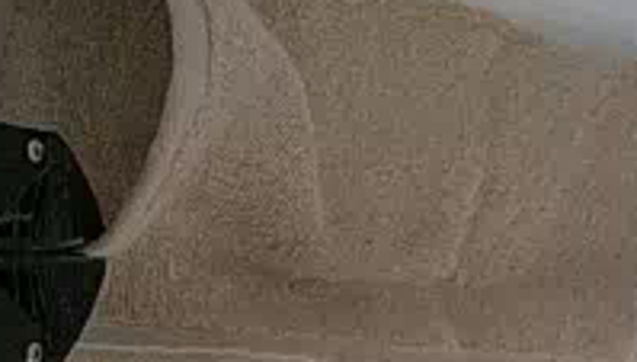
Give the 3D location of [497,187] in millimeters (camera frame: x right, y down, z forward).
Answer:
(83, 3, 322)

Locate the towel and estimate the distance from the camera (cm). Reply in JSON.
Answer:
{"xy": [385, 187], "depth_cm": 29.4}

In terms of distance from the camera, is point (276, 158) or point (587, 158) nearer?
point (276, 158)

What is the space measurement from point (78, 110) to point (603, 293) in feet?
0.89

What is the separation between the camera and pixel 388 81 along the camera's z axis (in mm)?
287

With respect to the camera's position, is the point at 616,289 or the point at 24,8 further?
the point at 616,289

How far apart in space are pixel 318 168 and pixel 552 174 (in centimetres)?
12.6

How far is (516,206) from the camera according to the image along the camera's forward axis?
1.078 ft

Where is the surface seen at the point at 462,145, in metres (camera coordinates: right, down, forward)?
(0.064, -0.015, 0.309)

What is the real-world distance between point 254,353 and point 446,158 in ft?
0.39

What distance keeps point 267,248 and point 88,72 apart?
0.09 meters

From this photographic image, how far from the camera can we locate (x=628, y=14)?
34.7cm

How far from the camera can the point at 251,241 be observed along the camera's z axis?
0.877 ft

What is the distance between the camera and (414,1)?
0.928ft

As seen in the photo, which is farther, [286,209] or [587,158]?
[587,158]

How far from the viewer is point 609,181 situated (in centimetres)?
34.9

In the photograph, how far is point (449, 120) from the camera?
11.94 inches

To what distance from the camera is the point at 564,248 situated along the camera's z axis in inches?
13.66
